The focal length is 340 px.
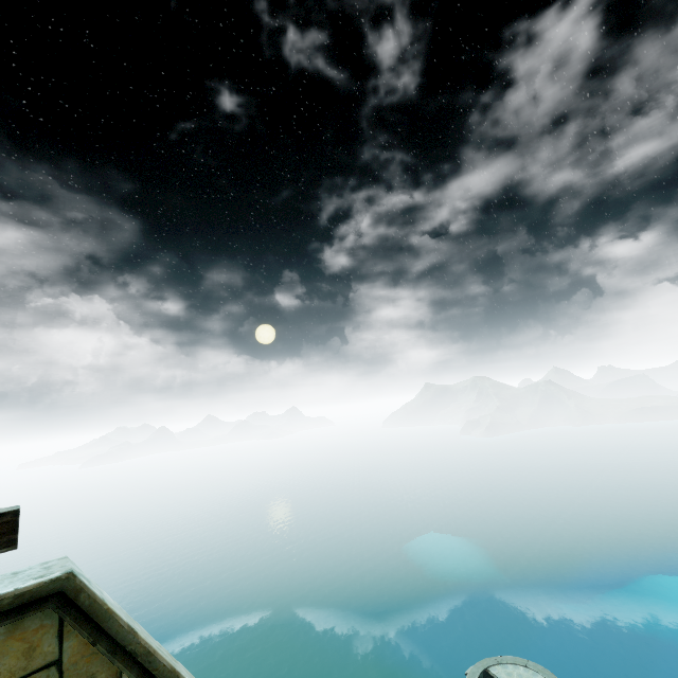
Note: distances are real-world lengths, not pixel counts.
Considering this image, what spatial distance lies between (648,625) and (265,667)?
215 ft

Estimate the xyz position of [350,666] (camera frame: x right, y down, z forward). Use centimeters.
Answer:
(200, 5900, 6100)

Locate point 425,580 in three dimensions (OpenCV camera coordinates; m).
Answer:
(19.91, 55.59, 78.19)

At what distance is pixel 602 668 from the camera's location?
170 ft

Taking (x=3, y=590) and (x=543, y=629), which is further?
(x=543, y=629)

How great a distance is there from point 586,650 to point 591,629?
3.64 metres

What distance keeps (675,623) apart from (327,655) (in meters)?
57.5

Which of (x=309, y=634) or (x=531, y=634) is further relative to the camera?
(x=309, y=634)

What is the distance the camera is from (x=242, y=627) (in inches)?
2857

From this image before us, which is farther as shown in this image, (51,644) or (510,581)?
(510,581)

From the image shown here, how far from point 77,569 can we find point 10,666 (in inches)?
37.5

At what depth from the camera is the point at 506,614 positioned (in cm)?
6550

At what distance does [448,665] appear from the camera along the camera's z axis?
5753 cm

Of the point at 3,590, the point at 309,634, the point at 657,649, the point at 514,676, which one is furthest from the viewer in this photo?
the point at 309,634

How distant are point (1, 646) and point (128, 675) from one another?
1450 millimetres

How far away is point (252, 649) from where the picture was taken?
6775cm

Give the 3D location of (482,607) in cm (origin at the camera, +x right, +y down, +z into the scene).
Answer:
(2919, 5461, 6894)

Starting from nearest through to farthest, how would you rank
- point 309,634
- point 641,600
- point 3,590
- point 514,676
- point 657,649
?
point 3,590 → point 514,676 → point 657,649 → point 641,600 → point 309,634

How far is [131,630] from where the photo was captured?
4.27 m

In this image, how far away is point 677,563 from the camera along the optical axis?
71938 millimetres

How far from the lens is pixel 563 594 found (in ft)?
221

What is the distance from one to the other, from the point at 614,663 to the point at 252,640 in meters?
63.7

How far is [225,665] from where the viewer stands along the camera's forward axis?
2579 inches
